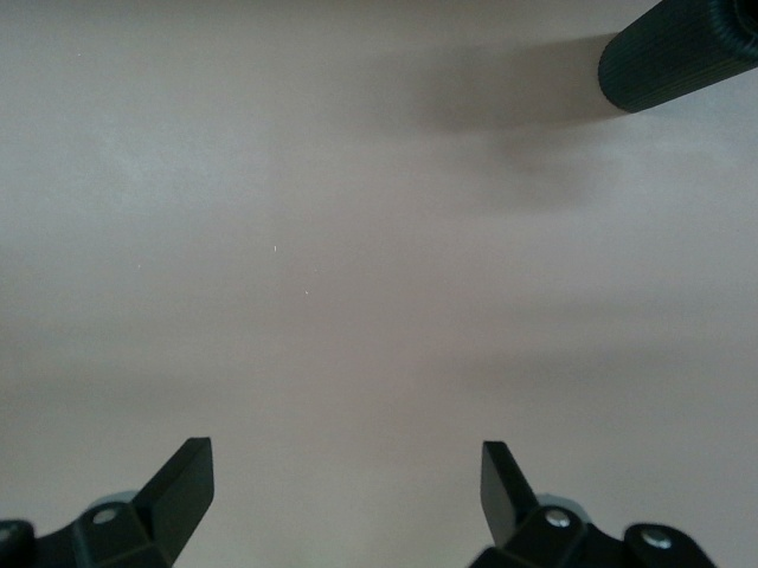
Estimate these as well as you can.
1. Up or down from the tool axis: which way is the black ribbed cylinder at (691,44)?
It's up in the gripper's frame.
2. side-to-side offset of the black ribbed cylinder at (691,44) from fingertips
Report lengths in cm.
Should be 27.5 centimetres right.
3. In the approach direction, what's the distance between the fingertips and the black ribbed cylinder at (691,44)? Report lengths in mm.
Estimated 247 millimetres.
